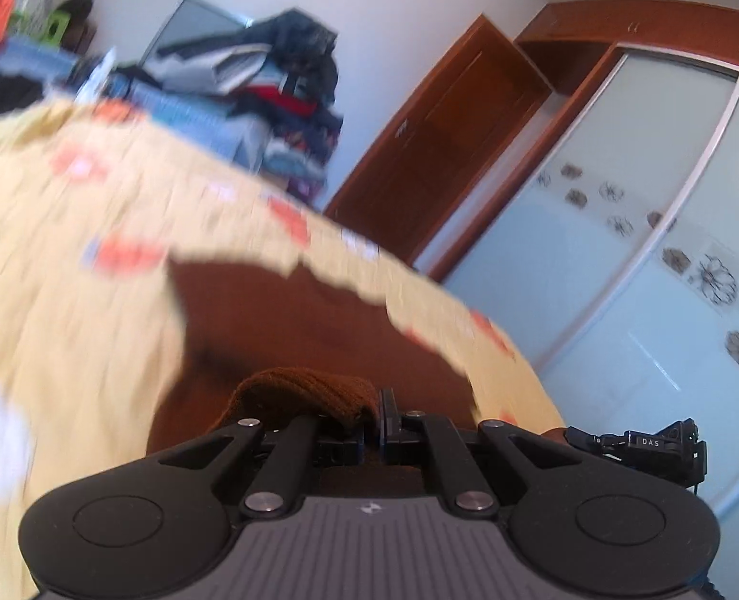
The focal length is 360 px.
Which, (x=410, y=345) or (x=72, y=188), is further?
(x=410, y=345)

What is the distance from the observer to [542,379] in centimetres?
110.9

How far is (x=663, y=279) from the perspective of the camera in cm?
84.2

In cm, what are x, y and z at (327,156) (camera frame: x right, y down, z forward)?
(-26.4, -90.6, 214.0)

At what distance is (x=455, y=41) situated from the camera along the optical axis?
2.081 m

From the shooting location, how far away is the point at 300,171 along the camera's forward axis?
2.016 meters

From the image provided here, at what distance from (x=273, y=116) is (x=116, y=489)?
2.081 m

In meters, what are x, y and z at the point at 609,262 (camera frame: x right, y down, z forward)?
(0.834, -0.137, 1.046)

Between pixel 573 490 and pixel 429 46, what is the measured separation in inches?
108.81

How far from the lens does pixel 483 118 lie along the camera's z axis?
2.467 m

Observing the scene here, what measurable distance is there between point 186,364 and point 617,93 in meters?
1.974

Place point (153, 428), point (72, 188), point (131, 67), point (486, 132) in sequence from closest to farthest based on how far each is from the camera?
point (153, 428) → point (72, 188) → point (131, 67) → point (486, 132)

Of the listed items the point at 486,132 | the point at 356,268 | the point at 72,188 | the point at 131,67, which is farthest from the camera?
the point at 486,132

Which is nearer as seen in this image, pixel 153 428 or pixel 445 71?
pixel 153 428

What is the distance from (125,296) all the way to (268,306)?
0.162 meters

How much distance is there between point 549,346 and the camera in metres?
1.144

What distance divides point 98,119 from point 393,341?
63.4 cm

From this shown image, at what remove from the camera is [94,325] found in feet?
0.706

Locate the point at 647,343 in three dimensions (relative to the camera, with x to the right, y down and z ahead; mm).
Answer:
(822, 120, 827)

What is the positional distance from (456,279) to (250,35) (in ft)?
5.711

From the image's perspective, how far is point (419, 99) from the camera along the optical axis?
7.508 ft

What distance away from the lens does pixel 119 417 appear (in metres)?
0.182
